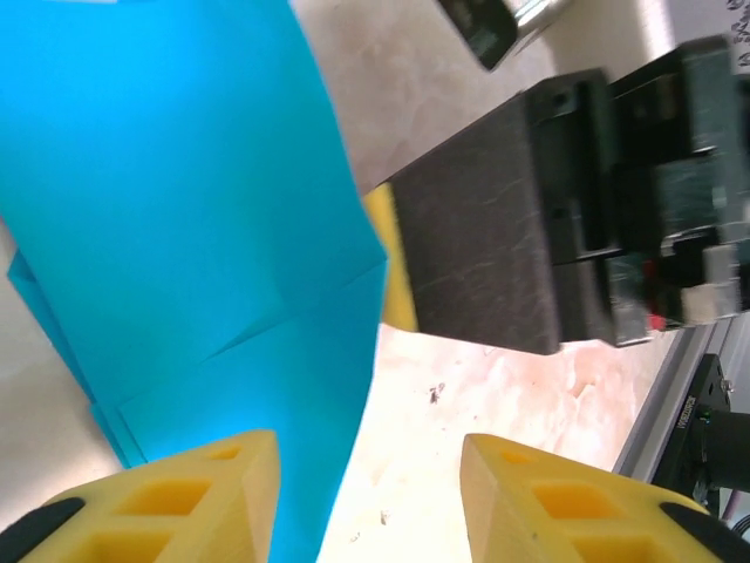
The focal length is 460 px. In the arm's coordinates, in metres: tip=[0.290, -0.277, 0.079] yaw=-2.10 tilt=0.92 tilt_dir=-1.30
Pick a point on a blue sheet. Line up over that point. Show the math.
Blue sheet: at (199, 270)
Going straight down, the gripper lands at: (234, 420)
Gap right in the picture ≈ -0.013 m
Gap up in the picture ≈ 0.044 m
Picture right, in the arm's axes = (cos(yaw), sin(yaw)) = (cos(-2.10), sin(-2.10)) = (-0.505, -0.863)
Picture up, in the arm's axes = (-sin(yaw), cos(yaw)) = (0.863, -0.505)
Move = gap right × picture right + gap up × picture up = -0.013 × (-0.505, -0.863) + 0.044 × (0.863, -0.505) = (0.045, -0.011) m
Goal = tip + move = (0.290, -0.277) + (0.045, -0.011) = (0.335, -0.288) m
Length of the move = √(0.045² + (-0.011)²) = 0.046 m
Lined up before the move (within 0.02 m)? 0.046 ≥ 0.02, so no
